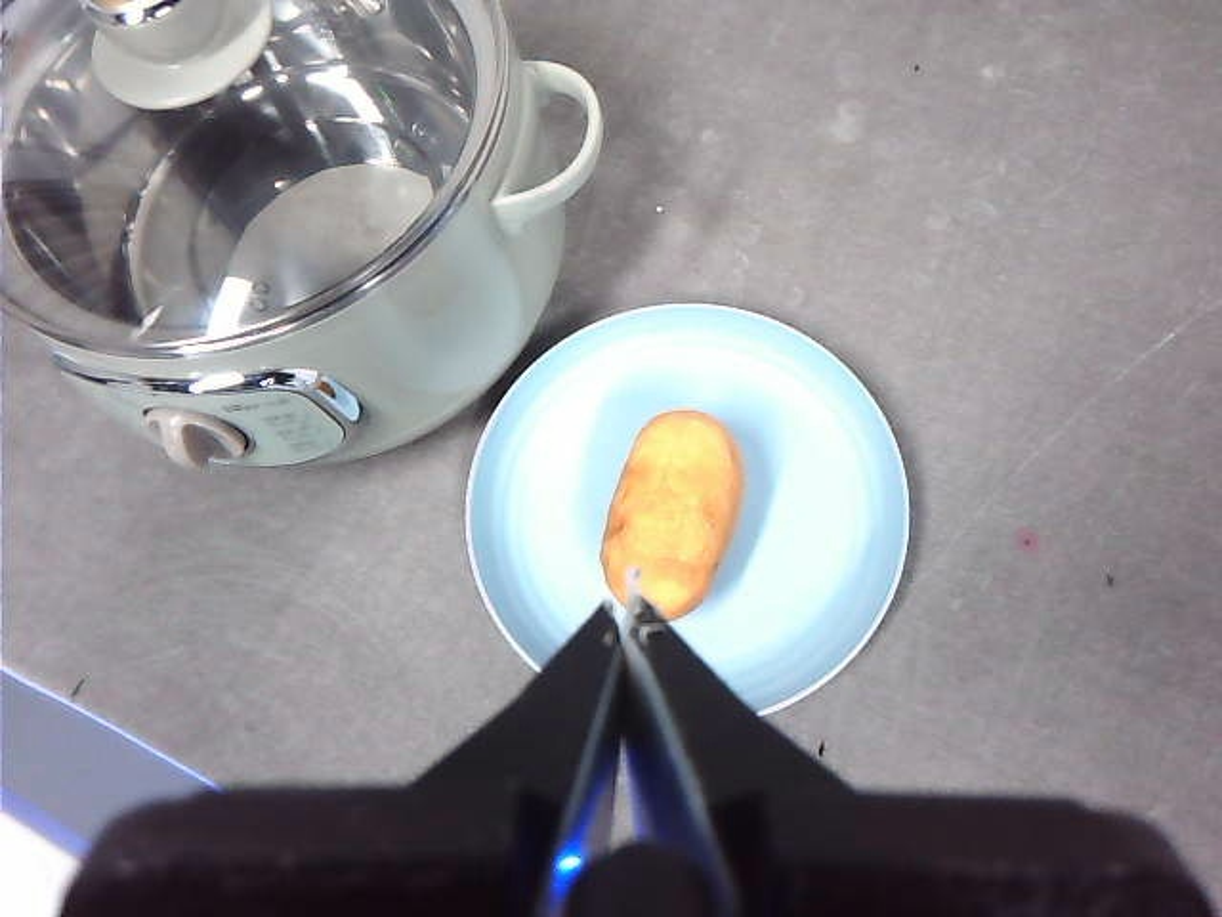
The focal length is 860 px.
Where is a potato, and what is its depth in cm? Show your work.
Position in the image: (673, 505)
Opposite edges: (615, 492), (733, 531)
Size in the image = √((733 − 615)² + (531 − 492)²) = 124 px
Actual size ≈ 5.3 cm
Depth = focal length × actual size ÷ size in the image = 860 × 5.3 ÷ 124 = 36.8 cm
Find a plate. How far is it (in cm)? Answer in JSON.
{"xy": [821, 461], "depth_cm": 41.2}
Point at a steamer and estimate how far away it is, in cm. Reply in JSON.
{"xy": [289, 213], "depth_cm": 47.2}
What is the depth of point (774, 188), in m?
0.475
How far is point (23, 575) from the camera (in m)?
0.436
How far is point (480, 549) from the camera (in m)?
0.396
